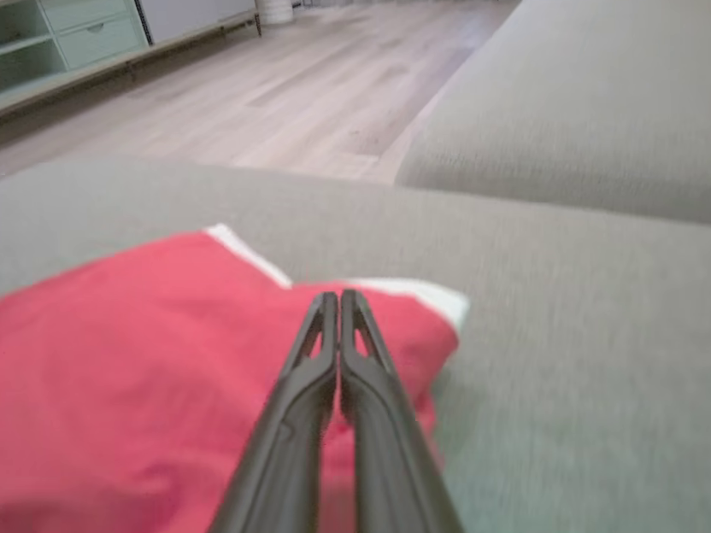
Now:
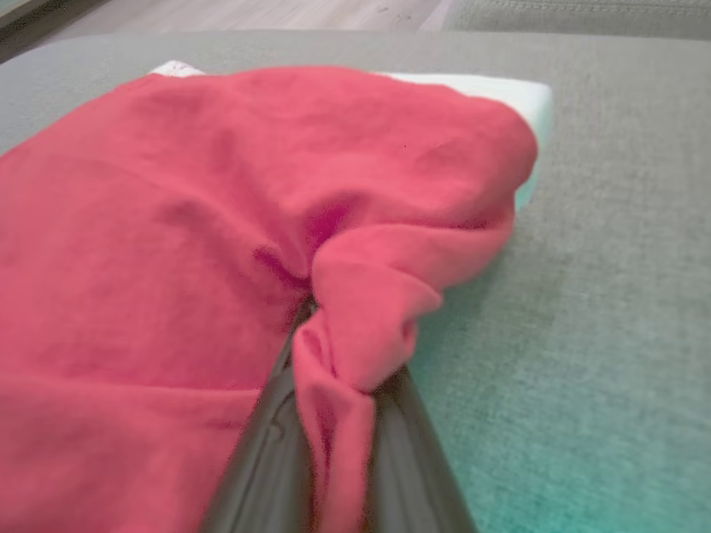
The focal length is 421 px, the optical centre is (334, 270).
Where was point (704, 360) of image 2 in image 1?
[543, 464]
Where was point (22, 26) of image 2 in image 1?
[20, 115]
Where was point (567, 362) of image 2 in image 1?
[456, 464]
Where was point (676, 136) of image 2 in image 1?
[545, 297]
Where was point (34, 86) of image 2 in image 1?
[54, 204]
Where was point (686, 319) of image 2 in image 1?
[535, 435]
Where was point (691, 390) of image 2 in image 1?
[533, 485]
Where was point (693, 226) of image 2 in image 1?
[547, 368]
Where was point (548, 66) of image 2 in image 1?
[466, 231]
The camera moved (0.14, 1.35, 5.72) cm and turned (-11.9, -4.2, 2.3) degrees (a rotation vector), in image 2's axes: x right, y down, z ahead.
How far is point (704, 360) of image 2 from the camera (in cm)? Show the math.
Same point in image 1: (543, 464)
Lens distortion: too large to triangulate
Depth ≈ 9.5 cm
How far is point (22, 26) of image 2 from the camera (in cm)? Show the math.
Same point in image 1: (20, 115)
Lens distortion: too large to triangulate
Depth ≈ 184.9 cm
